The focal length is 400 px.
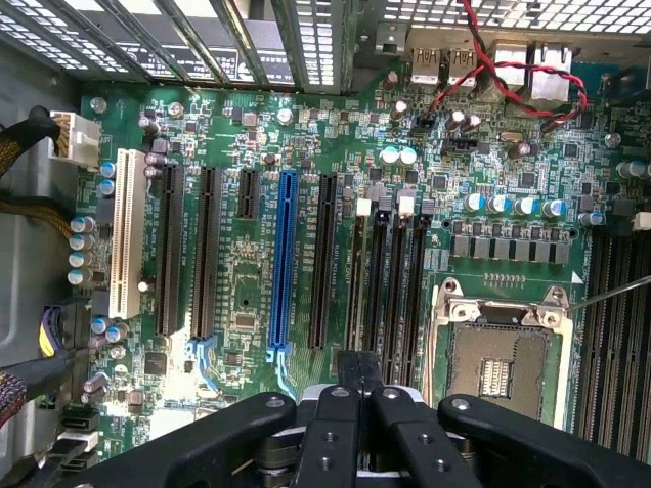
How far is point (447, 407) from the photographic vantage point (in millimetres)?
101

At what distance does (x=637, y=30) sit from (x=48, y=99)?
0.27 m

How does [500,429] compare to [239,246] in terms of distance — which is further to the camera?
[239,246]

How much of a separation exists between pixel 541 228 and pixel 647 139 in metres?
0.07

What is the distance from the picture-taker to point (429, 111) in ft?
0.61

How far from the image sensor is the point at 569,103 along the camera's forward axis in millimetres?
207

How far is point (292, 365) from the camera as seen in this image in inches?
8.46

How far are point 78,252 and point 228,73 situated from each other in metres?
0.12

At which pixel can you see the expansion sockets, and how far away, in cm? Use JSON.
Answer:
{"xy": [203, 255], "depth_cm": 20.6}

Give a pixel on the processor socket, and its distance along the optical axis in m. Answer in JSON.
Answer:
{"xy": [504, 353], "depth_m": 0.210}

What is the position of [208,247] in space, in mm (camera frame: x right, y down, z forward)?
(-60, 2, 205)

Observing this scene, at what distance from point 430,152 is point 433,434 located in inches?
6.10

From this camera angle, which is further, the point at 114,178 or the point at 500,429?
the point at 114,178

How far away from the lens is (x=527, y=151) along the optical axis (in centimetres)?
19.8

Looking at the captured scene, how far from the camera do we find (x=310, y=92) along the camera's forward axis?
0.691 ft

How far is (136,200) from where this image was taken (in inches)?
7.97

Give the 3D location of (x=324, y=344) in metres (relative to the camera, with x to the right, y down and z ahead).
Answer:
(0.000, 0.053, 0.212)

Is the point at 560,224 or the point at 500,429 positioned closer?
the point at 500,429

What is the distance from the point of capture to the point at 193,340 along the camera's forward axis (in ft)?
0.67
